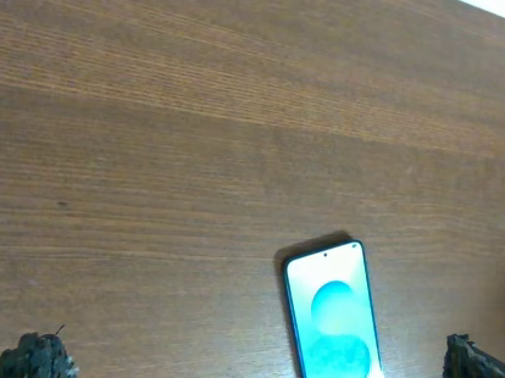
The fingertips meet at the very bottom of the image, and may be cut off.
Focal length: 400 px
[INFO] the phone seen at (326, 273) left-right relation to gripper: right
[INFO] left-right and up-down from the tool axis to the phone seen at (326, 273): 2.0 in right / 4.2 in down
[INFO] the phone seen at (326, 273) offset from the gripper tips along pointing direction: 7.7 in
